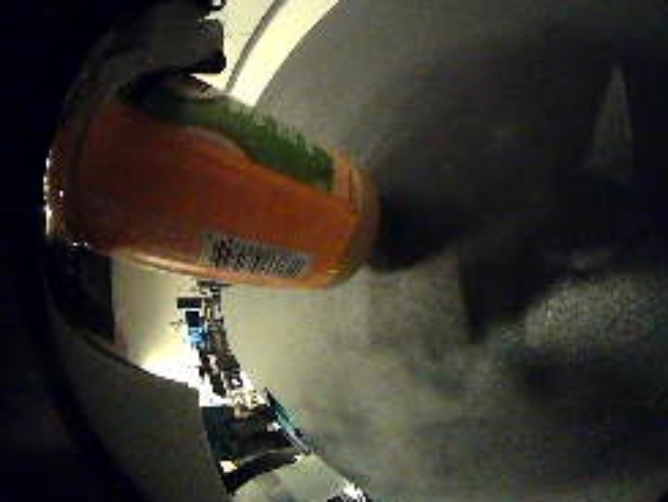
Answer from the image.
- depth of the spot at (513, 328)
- approx. 63 mm
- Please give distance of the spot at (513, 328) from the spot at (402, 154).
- approx. 114 mm
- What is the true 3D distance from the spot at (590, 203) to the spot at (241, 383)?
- approx. 4878 mm
